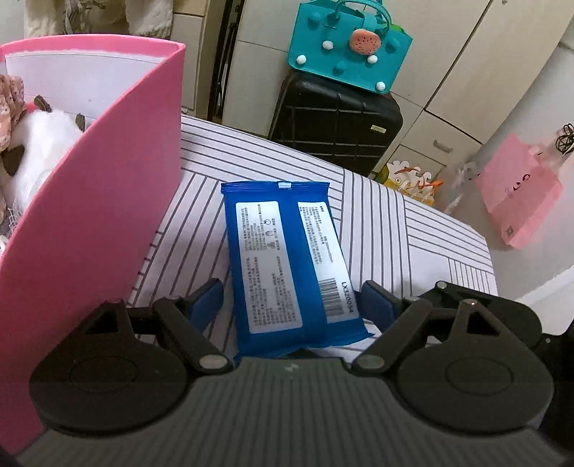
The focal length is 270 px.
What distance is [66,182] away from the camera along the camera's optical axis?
5.8 centimetres

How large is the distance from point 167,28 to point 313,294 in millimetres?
1090

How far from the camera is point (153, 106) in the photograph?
102 mm

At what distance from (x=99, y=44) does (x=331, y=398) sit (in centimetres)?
19.5

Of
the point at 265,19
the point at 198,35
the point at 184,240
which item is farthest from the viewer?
the point at 198,35

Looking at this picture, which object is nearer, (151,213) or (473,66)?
(151,213)

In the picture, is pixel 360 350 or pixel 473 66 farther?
pixel 473 66

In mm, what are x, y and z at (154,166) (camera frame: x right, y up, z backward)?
(-74, 30, -130)

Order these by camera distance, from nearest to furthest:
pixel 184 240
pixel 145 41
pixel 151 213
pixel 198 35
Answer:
pixel 145 41 → pixel 151 213 → pixel 184 240 → pixel 198 35

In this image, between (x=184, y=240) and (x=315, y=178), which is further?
(x=315, y=178)

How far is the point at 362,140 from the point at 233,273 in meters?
0.689

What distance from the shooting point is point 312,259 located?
170 mm

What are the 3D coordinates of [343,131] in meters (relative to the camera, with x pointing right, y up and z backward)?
(0.152, 0.254, -0.720)

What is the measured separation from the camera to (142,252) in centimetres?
14.7

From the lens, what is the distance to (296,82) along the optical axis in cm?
63.5

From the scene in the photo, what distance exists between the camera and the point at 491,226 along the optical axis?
75.5 centimetres

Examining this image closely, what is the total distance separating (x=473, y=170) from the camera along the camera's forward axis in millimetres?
902

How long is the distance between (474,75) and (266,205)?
959mm

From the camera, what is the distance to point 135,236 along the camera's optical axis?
0.427ft

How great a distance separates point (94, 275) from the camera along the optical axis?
0.290ft

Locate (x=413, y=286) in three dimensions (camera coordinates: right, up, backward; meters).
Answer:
(0.106, -0.056, -0.208)

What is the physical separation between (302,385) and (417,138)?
1.093m

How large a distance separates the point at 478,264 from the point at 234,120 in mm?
966
